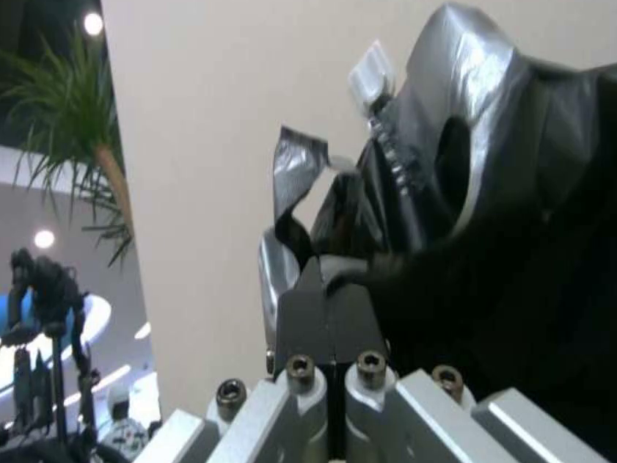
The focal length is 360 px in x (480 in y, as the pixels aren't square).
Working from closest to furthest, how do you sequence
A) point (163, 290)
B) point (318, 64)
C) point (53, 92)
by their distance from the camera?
point (318, 64) < point (163, 290) < point (53, 92)

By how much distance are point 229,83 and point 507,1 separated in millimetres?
404

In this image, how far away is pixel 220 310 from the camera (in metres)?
0.530

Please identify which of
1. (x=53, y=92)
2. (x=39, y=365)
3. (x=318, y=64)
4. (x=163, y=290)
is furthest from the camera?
(x=53, y=92)

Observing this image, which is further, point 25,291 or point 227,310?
point 25,291

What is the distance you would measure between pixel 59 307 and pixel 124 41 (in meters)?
0.612

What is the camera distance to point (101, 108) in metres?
1.275

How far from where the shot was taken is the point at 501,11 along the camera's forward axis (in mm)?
292

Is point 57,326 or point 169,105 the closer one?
point 169,105

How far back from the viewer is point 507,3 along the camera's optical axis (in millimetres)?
289

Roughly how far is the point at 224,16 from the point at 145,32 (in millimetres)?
340

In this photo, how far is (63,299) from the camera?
40.59 inches

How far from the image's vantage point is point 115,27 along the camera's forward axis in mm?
953

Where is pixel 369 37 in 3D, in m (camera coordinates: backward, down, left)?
(-0.388, -0.157, -0.065)

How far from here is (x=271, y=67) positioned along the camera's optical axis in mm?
503

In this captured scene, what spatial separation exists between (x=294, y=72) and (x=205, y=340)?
1.081ft

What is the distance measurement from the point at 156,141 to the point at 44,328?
585 millimetres

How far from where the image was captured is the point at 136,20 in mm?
856

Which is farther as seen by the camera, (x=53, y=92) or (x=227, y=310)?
(x=53, y=92)

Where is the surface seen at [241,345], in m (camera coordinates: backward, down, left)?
(-0.491, 0.120, 0.095)

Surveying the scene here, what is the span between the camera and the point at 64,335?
1008mm

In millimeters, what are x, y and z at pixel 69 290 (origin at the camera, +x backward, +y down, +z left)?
(-1060, 139, 748)

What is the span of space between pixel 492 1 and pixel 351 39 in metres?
0.152
